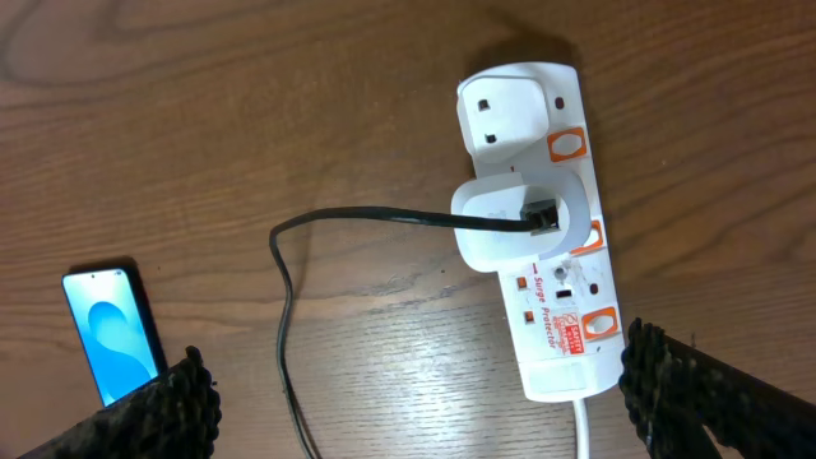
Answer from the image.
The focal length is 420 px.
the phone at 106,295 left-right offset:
25.1 cm left.
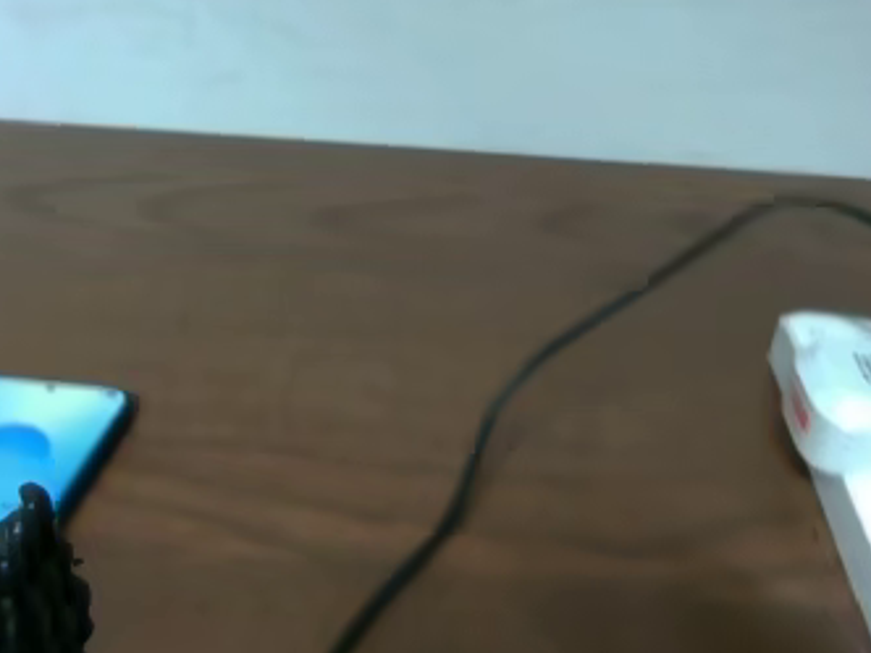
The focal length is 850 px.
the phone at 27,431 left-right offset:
18.2 cm left.
